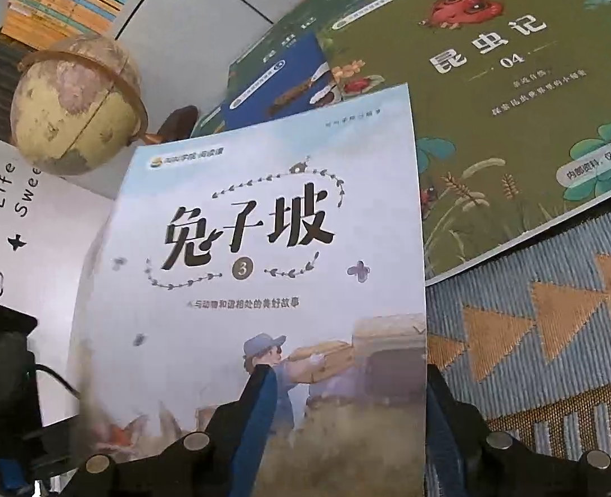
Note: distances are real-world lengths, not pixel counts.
What's the spatial distance between the spot at <377, 329> and the spot at <392, 26>?
Answer: Approx. 18.4 centimeters.
When you look at this picture and think about how far things are from the camera, which would you say is nearer, the spot at <198, 357> or the spot at <359, 468>?
Answer: The spot at <359, 468>.
Estimate the distance between the camera and the spot at <252, 362>.
Answer: Approx. 13.3 centimeters.
In this picture, how far from the camera is the spot at <392, 26>?
Answer: Approx. 18.3 centimeters.
what depth is the spot at <459, 208> at
Answer: Approx. 11.6 centimeters.
What is the depth value of the spot at <377, 329>?
Answer: Approx. 11.9 centimeters.
I want to know how far the spot at <578, 401> is from the spot at <198, 357>.
Answer: Approx. 14.8 centimeters.
